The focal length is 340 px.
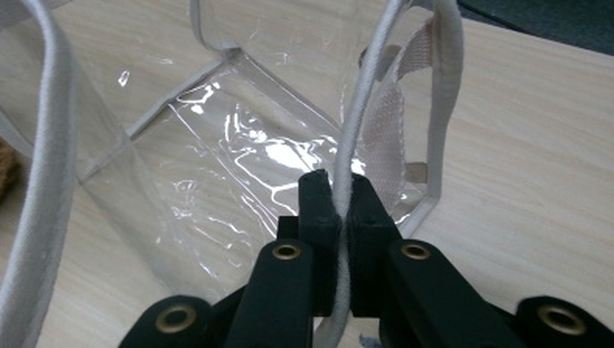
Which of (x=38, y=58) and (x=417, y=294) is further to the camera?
(x=38, y=58)

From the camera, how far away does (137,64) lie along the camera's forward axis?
351 mm

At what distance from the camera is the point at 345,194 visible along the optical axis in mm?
92

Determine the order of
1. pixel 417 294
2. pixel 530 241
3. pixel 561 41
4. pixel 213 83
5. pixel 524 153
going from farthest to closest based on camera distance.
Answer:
pixel 561 41
pixel 213 83
pixel 524 153
pixel 530 241
pixel 417 294

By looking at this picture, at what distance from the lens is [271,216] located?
0.276m

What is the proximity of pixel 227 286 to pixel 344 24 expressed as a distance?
28.3cm

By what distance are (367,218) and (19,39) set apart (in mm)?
483

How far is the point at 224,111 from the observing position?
1.053 feet

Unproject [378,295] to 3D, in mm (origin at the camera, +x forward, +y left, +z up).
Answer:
(82, -17, -29)

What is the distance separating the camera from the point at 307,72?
0.334 meters

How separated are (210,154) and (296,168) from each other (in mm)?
79

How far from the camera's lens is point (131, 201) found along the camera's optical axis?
0.950ft

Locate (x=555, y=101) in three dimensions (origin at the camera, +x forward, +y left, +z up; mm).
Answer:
(305, -223, 65)

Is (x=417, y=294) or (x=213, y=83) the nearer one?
(x=417, y=294)

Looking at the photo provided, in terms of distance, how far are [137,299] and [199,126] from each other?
0.156 meters

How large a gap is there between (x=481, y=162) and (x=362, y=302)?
245mm

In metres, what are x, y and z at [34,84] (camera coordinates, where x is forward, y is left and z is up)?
(0.352, 0.290, 0.095)

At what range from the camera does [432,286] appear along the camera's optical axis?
0.064 m

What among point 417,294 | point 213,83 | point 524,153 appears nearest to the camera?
point 417,294

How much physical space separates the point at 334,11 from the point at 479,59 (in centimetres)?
15.6

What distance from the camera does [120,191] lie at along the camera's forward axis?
29.4 cm

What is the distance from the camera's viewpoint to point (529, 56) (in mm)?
327

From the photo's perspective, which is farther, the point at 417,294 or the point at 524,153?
the point at 524,153
